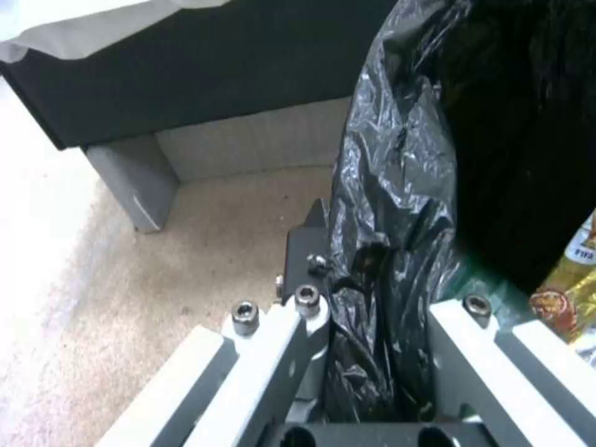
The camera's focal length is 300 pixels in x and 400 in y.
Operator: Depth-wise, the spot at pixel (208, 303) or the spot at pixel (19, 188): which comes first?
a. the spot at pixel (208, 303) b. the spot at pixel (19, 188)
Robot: a
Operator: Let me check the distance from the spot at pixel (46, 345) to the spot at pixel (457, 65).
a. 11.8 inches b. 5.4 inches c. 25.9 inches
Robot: c
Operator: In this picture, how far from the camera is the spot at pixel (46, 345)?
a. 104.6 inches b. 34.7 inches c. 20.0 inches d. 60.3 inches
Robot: c
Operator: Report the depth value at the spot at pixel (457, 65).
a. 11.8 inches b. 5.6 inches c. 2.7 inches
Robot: b
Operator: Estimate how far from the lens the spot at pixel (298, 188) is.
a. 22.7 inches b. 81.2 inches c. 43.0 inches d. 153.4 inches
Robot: a
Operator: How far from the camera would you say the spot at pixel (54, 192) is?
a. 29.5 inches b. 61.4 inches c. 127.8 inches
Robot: a
